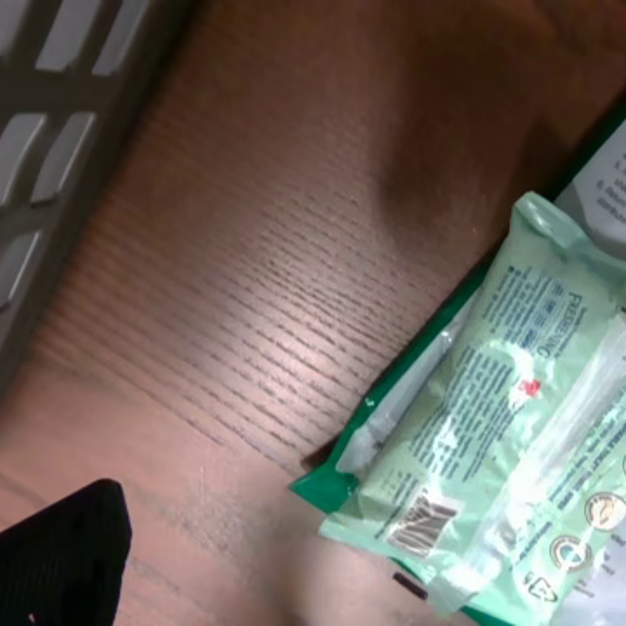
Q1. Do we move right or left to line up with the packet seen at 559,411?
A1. right

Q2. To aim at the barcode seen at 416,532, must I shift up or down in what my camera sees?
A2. down

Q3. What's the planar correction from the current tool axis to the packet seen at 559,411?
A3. 5.4 cm right, 2.5 cm down

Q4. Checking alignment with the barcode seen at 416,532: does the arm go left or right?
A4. right

